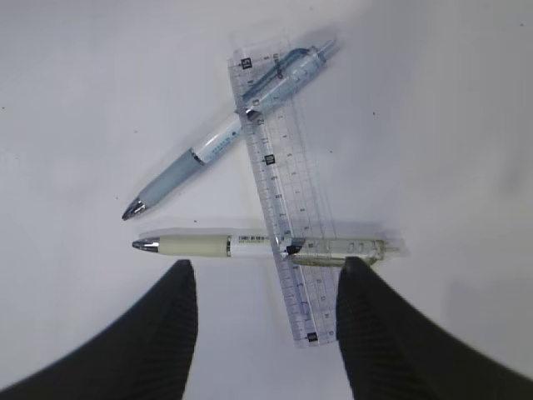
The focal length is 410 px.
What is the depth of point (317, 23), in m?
0.215
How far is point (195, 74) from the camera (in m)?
0.222
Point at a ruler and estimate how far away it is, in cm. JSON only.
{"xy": [284, 168], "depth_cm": 22.5}
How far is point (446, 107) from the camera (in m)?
0.217
